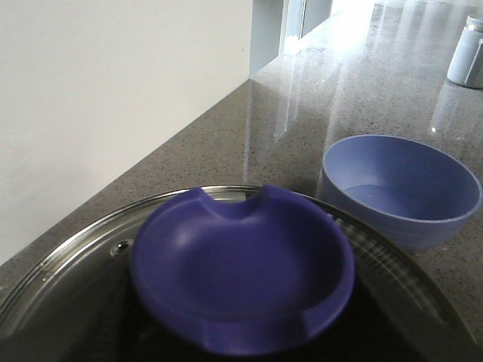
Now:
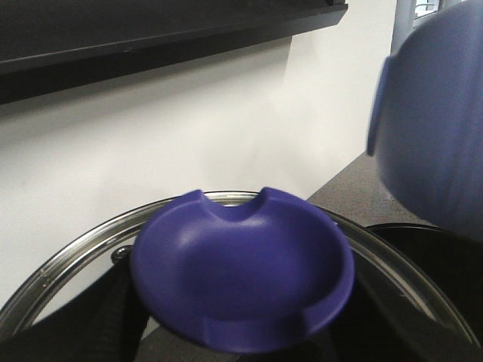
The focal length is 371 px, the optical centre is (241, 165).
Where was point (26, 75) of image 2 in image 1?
out of view
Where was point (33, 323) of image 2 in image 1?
on the gripper
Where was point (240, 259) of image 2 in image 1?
moved
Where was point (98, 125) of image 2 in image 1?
out of view
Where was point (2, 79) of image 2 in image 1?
out of view
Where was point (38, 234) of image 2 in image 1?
out of view
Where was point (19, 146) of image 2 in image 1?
out of view
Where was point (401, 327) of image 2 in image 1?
on the gripper
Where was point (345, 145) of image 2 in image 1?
[199, 84]
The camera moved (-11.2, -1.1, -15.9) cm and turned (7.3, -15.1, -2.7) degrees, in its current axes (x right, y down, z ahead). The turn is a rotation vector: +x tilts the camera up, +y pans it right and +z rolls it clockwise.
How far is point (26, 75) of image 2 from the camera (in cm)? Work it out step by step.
In image 1: out of view, so can't triangulate
Depth by eye ≈ 20.2 cm
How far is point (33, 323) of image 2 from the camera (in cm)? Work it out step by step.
In image 1: it moves with the camera, so can't triangulate
Depth by eye ≈ 6.3 cm
